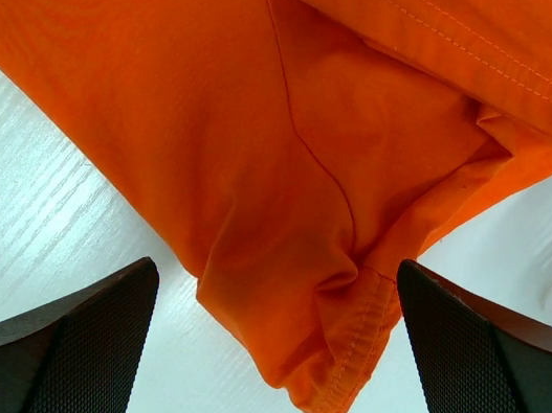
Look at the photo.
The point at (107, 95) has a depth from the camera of 158 millimetres.
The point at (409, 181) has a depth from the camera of 179 millimetres.
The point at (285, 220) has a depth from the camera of 170 millimetres.
